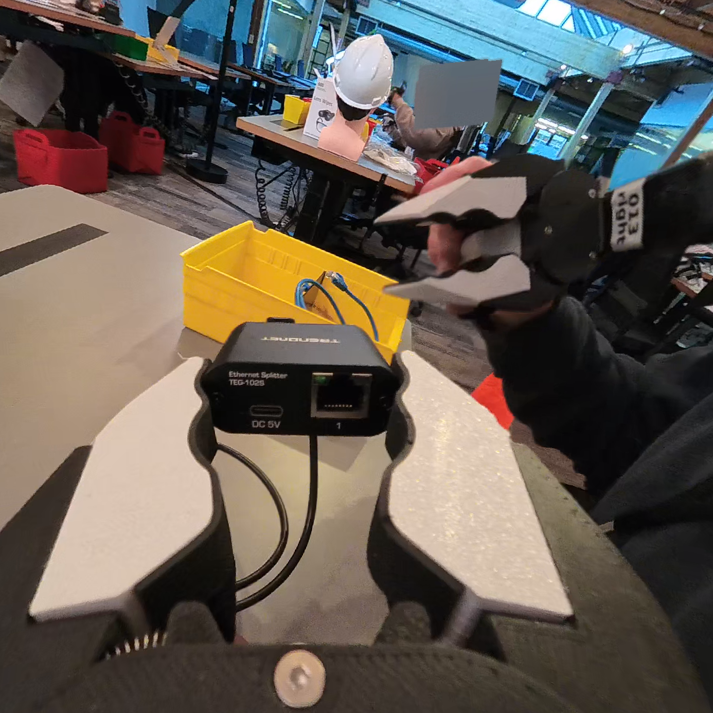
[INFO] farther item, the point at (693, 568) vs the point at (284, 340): point at (693, 568)
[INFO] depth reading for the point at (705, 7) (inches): 227.8
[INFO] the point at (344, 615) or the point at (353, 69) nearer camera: point at (344, 615)
